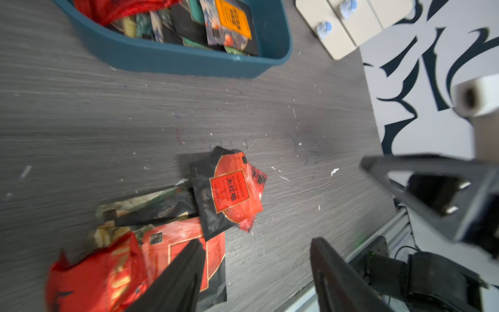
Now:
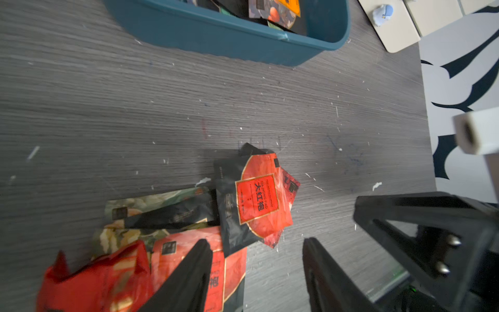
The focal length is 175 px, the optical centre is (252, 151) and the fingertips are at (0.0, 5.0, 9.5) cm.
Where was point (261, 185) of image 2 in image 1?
[232, 180]
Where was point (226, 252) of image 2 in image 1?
[207, 237]
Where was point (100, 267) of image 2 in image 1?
[100, 254]
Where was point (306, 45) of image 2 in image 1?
[256, 63]
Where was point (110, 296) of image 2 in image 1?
[111, 275]
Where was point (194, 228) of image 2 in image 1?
[177, 221]
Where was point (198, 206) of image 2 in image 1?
[179, 202]
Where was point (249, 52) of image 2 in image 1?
[211, 71]
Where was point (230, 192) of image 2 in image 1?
[206, 187]
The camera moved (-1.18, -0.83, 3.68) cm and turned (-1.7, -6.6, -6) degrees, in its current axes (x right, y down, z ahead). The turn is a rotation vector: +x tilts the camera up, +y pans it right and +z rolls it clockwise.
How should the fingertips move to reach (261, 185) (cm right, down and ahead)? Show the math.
Match in image 1: (232, 180)
Lens distortion: small
Corrected for the turn = (232, 180) rotated by (1.7, 6.6, 6) degrees = (250, 173)
Parallax in y = 173 - 185 = -12 px
Pixels from centre = 173 - 151 = 22 px
Depth = (focal length * move down - pixels from centre * move ahead) / parallax = (175 * (-0.83) - 22 * 3.68) / (-12) = (-145.25 - 80.96) / (-12) = -226.21 / (-12) = 18.9 cm
Right of the camera ~ 1.0 cm
Down from the camera ~ 3.4 cm
Offset = (right, down, depth) - fingertips = (1.0, 3.4, 18.9) - (0.0, 5.0, 9.5) = (1.0, -1.6, 9.4) cm
If I closed now, would that point be between the fingertips? no
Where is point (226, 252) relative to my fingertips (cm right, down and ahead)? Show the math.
Match in image 1: (207, 237)
Lens distortion: small
Corrected for the turn = (207, 237) rotated by (1.7, 6.6, 6) degrees = (220, 225)
Parallax in y = 225 - 252 = -27 px
Pixels from centre = 225 - 151 = 74 px
Depth = (focal length * move down - pixels from centre * move ahead) / parallax = (175 * (-0.83) - 74 * 3.68) / (-27) = (-145.25 - 272.32) / (-27) = -417.57 / (-27) = 15.5 cm
Right of the camera ~ -2.3 cm
Down from the camera ~ 8.5 cm
Offset = (right, down, depth) - fingertips = (-2.3, 8.5, 15.5) - (0.0, 5.0, 9.5) = (-2.3, 3.5, 6.0) cm
If I closed now, would that point be between the fingertips? no
